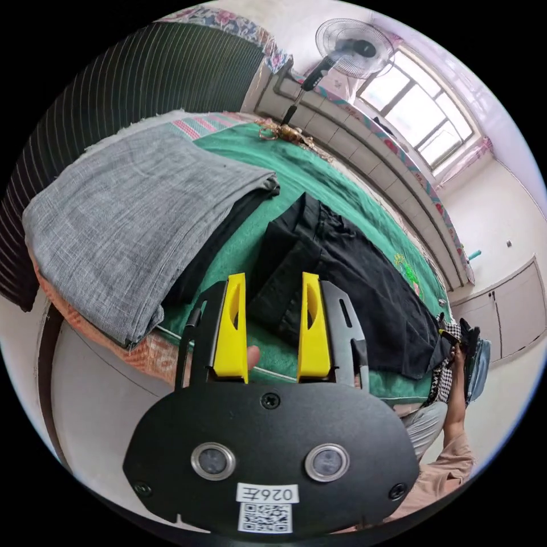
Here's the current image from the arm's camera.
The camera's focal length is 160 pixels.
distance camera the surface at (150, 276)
Approx. 13.8 centimeters.
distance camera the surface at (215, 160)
Approx. 27.1 centimeters.
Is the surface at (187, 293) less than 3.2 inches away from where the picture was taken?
No.
